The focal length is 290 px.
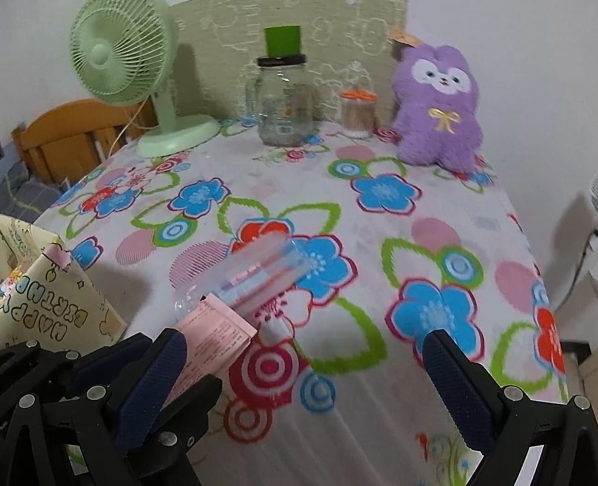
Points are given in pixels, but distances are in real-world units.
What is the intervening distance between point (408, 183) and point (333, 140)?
15.5 centimetres

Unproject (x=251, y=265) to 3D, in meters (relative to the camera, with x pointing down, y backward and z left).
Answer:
(0.017, -0.209, 0.035)

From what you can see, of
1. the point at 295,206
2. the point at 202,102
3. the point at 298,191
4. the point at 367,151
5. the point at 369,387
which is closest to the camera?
the point at 369,387

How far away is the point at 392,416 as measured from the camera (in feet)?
0.463

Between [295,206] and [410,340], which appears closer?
[410,340]

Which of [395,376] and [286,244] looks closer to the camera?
[395,376]

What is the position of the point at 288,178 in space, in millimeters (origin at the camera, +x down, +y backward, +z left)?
(-80, -347, 13)

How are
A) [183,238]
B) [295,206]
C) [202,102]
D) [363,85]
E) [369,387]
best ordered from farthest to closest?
[202,102]
[363,85]
[295,206]
[183,238]
[369,387]

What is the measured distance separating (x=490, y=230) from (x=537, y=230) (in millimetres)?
424

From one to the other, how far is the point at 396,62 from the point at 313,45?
0.149 meters

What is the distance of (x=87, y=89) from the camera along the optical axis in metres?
0.337

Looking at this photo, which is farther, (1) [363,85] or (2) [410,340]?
(1) [363,85]

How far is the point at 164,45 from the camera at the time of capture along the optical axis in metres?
0.298

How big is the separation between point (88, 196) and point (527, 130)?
785 mm

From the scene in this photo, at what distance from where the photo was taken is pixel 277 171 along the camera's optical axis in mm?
362

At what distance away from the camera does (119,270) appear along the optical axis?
24.1 cm

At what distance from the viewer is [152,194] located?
0.343 m

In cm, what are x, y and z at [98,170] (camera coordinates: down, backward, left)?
(-14.1, -43.4, 38.1)

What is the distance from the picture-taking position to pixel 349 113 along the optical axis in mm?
416

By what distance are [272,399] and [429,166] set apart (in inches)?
14.11

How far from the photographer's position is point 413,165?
368 millimetres

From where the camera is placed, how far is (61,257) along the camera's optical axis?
128 mm

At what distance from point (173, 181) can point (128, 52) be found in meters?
0.212
